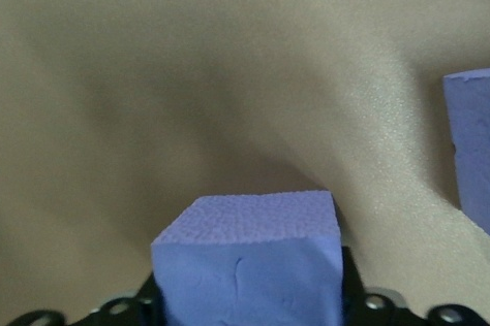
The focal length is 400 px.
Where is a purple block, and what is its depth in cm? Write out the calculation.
Position in the image: (247, 265)
Edge pixels: (159, 284), (341, 275)
Size in pixels = √((341 - 159)² + (284 - 275)²) = 182 px
Actual size ≈ 5.5 cm
Distance = focal length × actual size / size in pixels = 400 × 5.5 / 182 = 12.1 cm
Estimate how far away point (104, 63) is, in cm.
17.5
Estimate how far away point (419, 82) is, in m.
0.167
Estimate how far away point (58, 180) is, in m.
0.180
